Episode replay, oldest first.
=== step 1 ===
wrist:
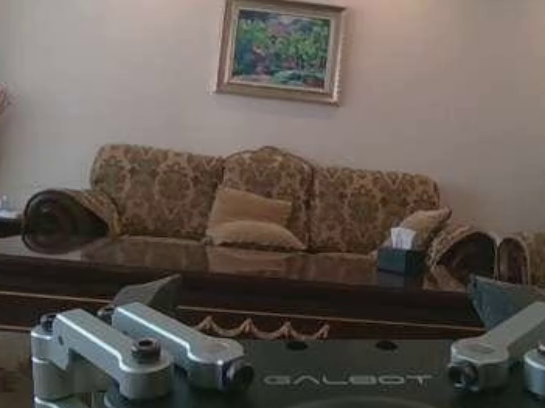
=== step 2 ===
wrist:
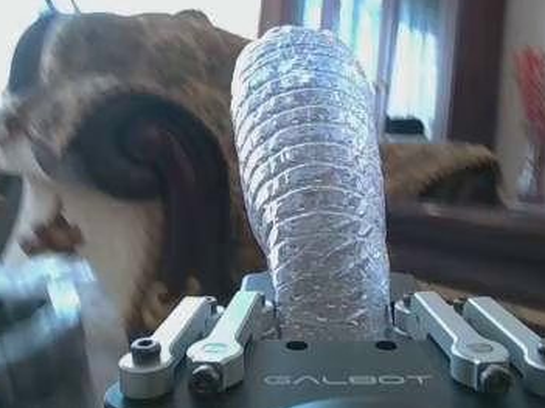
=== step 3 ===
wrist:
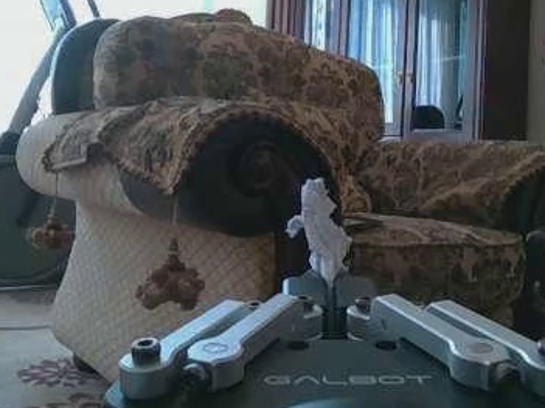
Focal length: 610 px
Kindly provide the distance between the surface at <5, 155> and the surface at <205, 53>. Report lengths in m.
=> 1.08
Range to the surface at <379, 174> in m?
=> 1.83
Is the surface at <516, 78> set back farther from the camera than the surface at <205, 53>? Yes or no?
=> yes
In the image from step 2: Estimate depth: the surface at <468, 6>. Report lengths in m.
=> 2.88
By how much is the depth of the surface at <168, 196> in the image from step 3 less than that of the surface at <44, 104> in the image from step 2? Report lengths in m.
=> 0.22
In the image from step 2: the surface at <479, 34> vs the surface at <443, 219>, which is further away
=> surface at <479, 34>
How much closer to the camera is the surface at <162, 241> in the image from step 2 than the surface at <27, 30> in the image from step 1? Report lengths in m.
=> 2.64
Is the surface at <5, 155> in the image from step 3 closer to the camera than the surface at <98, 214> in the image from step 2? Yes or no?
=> no
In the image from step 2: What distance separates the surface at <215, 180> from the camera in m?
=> 1.16
